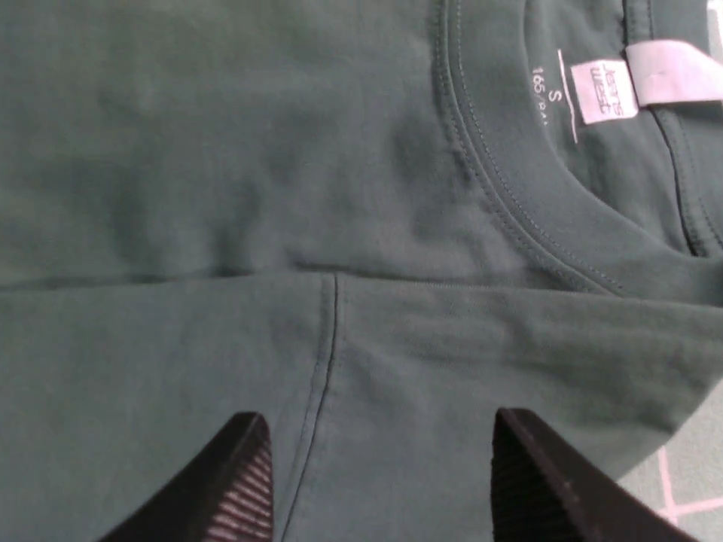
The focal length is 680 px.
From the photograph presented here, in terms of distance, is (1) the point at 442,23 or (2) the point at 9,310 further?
(1) the point at 442,23

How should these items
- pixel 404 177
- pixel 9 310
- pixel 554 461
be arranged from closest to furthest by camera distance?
pixel 554 461 < pixel 9 310 < pixel 404 177

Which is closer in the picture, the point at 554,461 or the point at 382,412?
the point at 554,461

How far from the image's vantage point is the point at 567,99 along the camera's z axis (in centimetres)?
21.7

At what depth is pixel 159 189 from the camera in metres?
0.20

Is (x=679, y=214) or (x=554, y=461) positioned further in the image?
(x=679, y=214)

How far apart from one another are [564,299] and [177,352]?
0.388 ft

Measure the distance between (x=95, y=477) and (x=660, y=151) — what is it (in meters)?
0.20

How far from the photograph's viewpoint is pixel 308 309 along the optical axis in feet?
0.66

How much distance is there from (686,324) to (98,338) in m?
0.18

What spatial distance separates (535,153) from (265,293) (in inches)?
3.70

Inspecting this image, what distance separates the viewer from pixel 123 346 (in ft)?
0.63

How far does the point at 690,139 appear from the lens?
224 mm

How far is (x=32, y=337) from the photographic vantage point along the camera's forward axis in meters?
0.19

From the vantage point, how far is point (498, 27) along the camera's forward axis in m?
0.22

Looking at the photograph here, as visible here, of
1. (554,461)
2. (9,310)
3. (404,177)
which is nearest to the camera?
(554,461)

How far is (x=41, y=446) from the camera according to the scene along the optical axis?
186 mm

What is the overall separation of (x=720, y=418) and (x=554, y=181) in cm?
9.7

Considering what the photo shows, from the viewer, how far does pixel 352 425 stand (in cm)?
20.2

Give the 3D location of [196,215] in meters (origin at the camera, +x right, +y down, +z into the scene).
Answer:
(-0.048, -0.016, 0.198)

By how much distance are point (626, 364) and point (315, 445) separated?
0.10m

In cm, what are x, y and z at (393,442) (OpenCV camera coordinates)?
(1.0, 5.1, 20.4)

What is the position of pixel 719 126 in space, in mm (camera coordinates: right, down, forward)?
(118, -48, 228)
